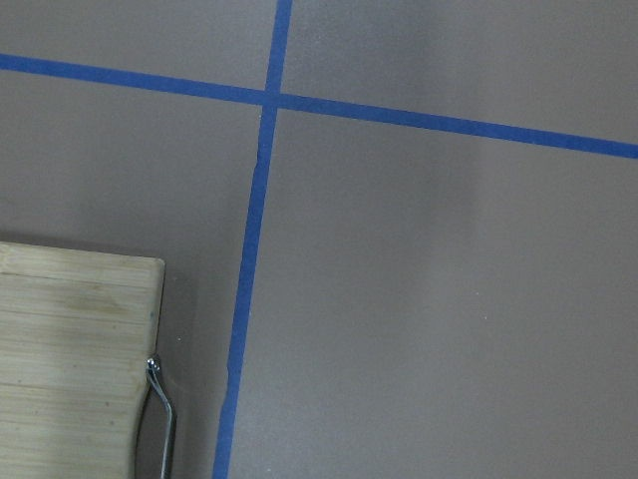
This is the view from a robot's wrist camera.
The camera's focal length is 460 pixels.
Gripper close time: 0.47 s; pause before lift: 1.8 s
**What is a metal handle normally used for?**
It is used for gripping something to lift or carry it.

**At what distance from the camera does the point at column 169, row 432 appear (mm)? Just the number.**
302

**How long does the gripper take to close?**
0.47 s

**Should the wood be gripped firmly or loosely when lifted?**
Firmly

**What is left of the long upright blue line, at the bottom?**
A pale wooden board

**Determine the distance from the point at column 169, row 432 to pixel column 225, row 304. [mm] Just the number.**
90

